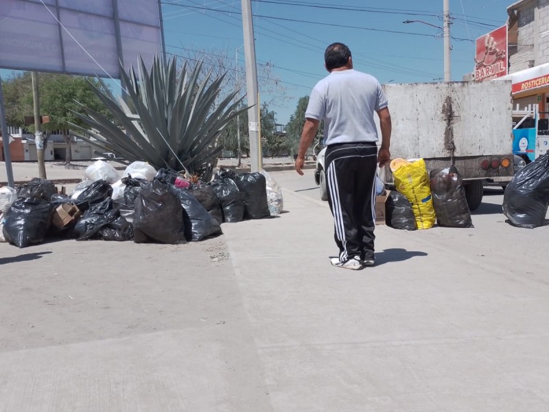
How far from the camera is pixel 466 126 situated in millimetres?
8539

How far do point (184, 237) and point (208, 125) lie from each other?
13.8 feet

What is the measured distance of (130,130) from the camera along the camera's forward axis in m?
9.43

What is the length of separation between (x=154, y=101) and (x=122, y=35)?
3.94 meters

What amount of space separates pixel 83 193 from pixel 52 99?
32458 millimetres

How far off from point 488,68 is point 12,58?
78.7 feet

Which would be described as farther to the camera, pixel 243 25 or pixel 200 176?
pixel 243 25

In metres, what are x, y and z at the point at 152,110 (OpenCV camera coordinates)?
(-2.23, -1.74, 9.36)

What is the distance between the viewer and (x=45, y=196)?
24.2 ft

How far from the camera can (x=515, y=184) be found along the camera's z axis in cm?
755

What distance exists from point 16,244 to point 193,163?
4461 millimetres

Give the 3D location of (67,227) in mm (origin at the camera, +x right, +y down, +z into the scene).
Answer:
(-2742, 286, 6770)

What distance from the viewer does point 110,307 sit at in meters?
3.83

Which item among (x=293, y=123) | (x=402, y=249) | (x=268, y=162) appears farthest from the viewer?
(x=293, y=123)

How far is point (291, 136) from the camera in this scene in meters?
43.6

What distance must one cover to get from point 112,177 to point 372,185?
6002 millimetres

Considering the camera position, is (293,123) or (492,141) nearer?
(492,141)

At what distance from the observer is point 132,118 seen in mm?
9375

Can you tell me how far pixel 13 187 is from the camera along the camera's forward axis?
27.4ft

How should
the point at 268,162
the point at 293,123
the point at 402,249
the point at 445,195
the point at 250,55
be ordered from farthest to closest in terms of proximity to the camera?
the point at 293,123, the point at 268,162, the point at 250,55, the point at 445,195, the point at 402,249

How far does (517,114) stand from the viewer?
1520 centimetres

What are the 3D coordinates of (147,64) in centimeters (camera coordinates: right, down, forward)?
(-325, -361, 1302)

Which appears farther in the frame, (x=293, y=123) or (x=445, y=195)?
(x=293, y=123)
